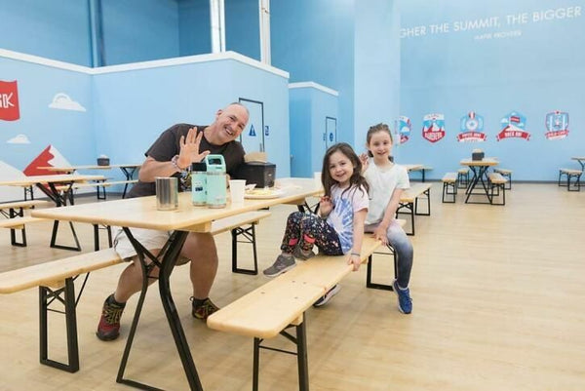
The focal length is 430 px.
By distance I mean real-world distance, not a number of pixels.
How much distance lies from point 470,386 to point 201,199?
1.33 m

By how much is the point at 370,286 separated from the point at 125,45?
10411 millimetres

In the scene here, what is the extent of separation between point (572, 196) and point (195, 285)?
783 cm

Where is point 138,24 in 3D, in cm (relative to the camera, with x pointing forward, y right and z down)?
(1145, -413, -459)

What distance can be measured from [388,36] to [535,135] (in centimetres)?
570

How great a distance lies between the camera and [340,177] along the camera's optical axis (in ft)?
7.31

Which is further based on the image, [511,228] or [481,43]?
[481,43]

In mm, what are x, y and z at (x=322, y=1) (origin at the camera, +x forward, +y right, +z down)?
(11555, 807, -5266)

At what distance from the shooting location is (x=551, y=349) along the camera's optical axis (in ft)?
6.67

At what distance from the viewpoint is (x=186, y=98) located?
24.6 ft

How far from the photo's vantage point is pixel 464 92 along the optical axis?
1046cm

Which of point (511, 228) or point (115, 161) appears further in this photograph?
point (115, 161)

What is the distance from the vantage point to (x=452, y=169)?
35.5 feet

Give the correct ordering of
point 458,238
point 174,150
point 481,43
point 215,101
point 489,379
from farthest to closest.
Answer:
point 481,43 → point 215,101 → point 458,238 → point 174,150 → point 489,379

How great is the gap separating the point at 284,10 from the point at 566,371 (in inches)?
464

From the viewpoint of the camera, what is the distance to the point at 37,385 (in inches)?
70.0

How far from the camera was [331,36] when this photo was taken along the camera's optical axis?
11.5 m

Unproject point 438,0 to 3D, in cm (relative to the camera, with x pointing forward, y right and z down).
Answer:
(1048, 359, -480)

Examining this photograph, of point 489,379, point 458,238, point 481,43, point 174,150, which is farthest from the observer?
point 481,43

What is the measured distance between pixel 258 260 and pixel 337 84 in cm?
886

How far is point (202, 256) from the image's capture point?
7.52 feet

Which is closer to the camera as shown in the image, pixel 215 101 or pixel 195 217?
pixel 195 217

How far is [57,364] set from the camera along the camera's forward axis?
6.32 ft
